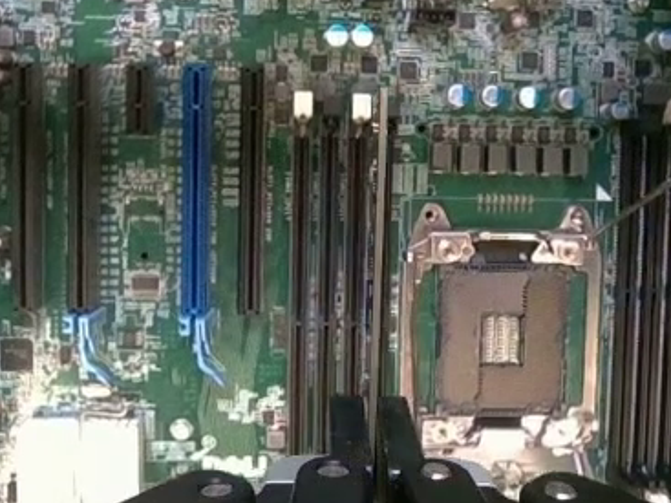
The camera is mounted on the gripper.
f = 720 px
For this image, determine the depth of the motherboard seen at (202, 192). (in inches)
10.3 in
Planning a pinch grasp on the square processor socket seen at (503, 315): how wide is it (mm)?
49 mm
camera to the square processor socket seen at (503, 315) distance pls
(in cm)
27.4 cm
